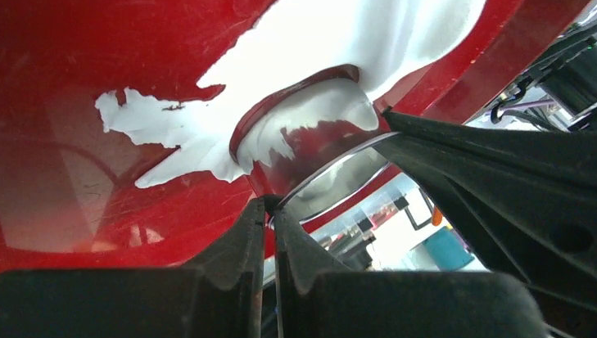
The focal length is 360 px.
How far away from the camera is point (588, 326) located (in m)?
0.114

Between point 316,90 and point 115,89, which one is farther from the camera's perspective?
point 316,90

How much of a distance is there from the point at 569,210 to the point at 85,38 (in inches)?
5.07

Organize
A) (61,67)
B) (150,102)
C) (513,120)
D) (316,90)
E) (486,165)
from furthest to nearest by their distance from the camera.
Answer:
(513,120)
(316,90)
(486,165)
(150,102)
(61,67)

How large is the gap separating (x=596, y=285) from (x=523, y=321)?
10.5cm

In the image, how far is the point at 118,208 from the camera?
0.137 meters

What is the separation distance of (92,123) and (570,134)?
139 millimetres

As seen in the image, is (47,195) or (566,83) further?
(566,83)

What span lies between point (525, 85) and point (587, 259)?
38.7cm

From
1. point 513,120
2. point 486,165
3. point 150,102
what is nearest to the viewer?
point 150,102

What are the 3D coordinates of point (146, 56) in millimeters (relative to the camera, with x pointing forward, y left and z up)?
(84, 37, 28)

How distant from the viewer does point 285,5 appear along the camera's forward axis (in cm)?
9.6

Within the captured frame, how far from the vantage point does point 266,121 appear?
142 mm

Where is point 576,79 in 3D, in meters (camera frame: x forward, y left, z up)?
(0.392, -0.294, 0.095)

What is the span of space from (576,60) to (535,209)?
38.4 centimetres

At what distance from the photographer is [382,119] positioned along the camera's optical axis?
15.7 cm

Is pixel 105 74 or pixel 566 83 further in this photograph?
pixel 566 83

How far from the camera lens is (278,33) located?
0.343 ft

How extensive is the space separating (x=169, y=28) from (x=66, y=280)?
0.067m

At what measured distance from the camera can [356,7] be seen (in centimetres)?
11.3

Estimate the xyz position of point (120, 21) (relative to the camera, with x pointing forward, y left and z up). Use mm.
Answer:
(72, 38, 31)

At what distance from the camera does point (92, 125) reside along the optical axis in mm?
92

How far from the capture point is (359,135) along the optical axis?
0.453 feet
